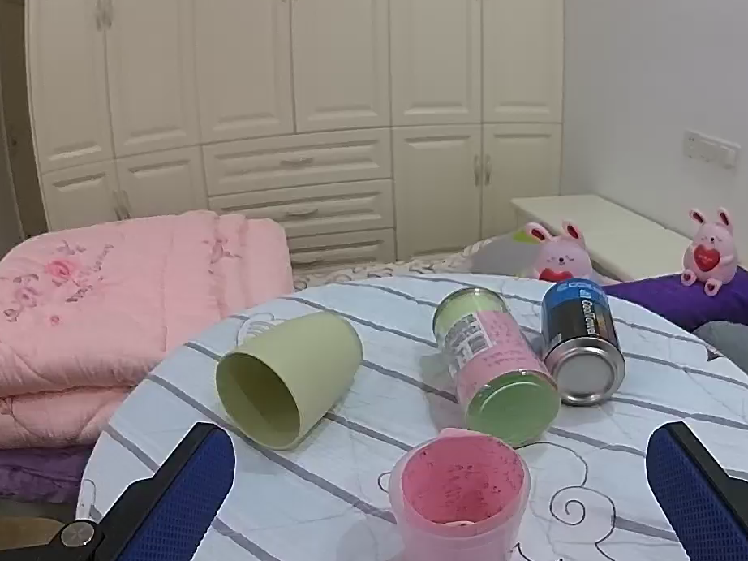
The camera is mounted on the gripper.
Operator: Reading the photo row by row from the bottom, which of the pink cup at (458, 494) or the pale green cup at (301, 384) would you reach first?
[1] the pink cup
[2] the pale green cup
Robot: [1] the pink cup
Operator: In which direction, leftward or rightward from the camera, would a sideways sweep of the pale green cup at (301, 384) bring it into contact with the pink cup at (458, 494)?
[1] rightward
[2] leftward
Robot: [1] rightward
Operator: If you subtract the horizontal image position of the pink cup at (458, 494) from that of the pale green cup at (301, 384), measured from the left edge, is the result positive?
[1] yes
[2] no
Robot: [2] no
